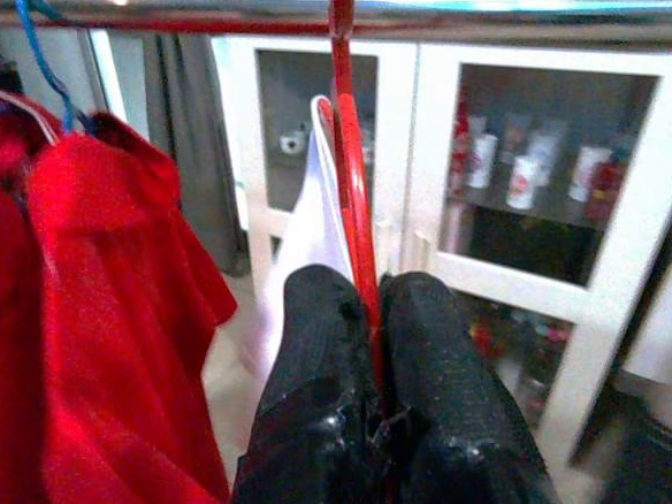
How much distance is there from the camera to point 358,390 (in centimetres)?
6.4

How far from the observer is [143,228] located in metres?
0.298

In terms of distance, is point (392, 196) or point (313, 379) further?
point (392, 196)

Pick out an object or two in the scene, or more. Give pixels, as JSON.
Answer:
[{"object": "red hanger", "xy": [351, 146]}]

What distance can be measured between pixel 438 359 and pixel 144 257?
272 mm

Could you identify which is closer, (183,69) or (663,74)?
(663,74)

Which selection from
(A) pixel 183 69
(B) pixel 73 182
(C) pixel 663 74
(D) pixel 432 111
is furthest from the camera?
(A) pixel 183 69

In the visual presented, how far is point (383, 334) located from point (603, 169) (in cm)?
71.7

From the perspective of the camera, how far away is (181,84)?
4.099 ft

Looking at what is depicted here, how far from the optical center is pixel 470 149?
2.441ft

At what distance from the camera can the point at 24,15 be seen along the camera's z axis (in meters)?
0.217

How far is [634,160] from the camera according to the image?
58.5cm

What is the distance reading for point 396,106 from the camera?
707 millimetres

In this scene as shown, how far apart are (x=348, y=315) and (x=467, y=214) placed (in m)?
0.746

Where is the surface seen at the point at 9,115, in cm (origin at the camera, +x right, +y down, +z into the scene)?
(-24.1, -10.1, 34.0)

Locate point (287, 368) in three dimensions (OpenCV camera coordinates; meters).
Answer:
(-0.007, 0.017, 0.068)

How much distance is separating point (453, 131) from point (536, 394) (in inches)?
21.45

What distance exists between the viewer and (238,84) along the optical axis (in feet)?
2.740
